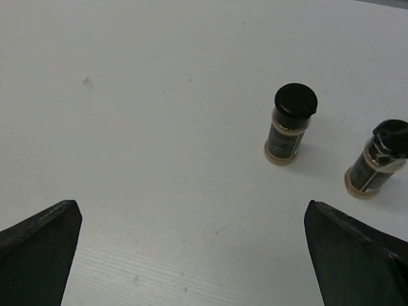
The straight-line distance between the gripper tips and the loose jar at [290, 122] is 24.1 centimetres.
